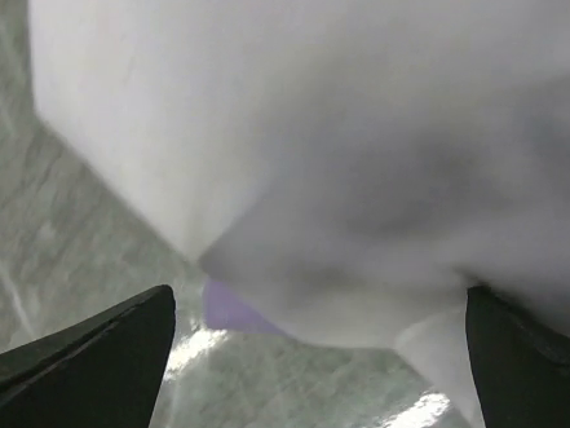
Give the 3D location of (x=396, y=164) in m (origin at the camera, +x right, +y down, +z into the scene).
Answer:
(0.029, -0.013, 0.132)

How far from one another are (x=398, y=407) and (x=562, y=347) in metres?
0.134

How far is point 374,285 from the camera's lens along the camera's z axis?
0.151 meters

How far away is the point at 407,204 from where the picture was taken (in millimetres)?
136

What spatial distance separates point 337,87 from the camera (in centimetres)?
12.8

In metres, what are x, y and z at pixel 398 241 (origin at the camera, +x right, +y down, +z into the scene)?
(0.032, 0.008, 0.142)

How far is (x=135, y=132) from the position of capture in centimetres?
15.6

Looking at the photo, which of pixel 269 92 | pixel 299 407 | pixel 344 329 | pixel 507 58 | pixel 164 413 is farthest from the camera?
pixel 164 413

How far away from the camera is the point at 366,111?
12.8cm

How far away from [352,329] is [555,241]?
6.9cm

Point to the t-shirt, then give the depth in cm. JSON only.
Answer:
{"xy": [429, 100], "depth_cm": 12.2}

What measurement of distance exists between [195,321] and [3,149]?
0.125 meters

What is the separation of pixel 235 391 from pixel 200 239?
0.345 feet

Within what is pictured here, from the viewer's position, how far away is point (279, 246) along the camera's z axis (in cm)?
15.1

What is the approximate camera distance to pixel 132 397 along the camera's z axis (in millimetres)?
122

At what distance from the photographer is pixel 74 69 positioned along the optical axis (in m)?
0.157

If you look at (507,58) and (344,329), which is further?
(344,329)

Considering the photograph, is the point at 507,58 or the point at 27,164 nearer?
the point at 507,58
